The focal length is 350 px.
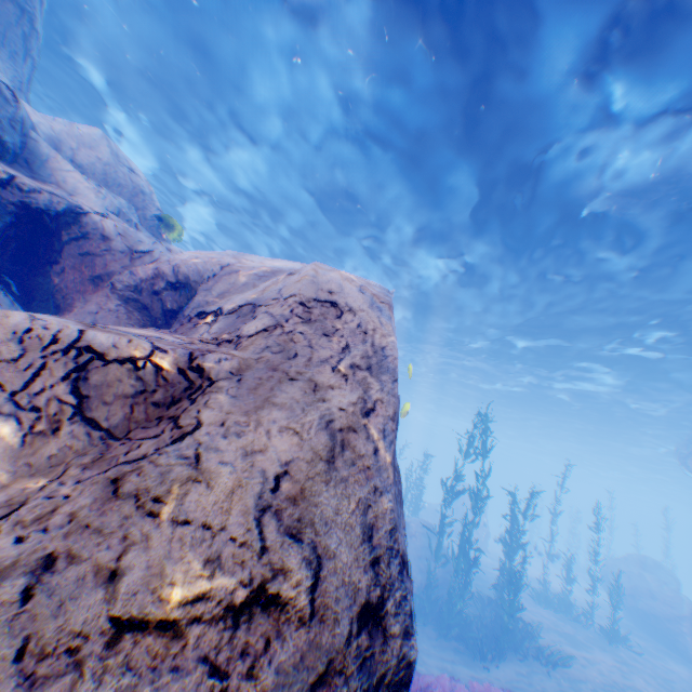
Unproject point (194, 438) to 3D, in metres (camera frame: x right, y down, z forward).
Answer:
(-0.86, 0.52, 1.96)

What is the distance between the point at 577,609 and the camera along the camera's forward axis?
19016mm

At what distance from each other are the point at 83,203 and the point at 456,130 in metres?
8.89

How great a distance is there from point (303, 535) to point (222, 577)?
416 mm

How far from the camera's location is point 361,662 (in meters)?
1.70

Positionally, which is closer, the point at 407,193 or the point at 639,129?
the point at 639,129

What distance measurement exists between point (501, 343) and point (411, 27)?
16990mm

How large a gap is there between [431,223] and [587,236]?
507 centimetres

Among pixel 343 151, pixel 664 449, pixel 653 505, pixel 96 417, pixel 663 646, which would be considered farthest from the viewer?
pixel 653 505

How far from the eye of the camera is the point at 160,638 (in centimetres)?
135

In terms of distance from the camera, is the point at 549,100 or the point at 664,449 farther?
the point at 664,449

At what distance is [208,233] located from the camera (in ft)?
65.8

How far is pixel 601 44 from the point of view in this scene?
6762 mm

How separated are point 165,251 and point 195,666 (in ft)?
18.9

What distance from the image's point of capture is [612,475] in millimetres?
50000

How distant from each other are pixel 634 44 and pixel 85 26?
14.0m

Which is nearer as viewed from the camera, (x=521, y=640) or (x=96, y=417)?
(x=96, y=417)

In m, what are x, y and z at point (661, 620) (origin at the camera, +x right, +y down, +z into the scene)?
(16.00, 13.91, 17.56)

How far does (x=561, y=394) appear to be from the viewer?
25688 mm

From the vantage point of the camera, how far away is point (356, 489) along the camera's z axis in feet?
6.79

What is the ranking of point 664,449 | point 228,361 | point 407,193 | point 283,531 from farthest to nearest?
point 664,449
point 407,193
point 228,361
point 283,531

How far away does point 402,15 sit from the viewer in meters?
7.38

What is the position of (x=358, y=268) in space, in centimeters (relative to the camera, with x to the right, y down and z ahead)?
(65, -406, 1816)
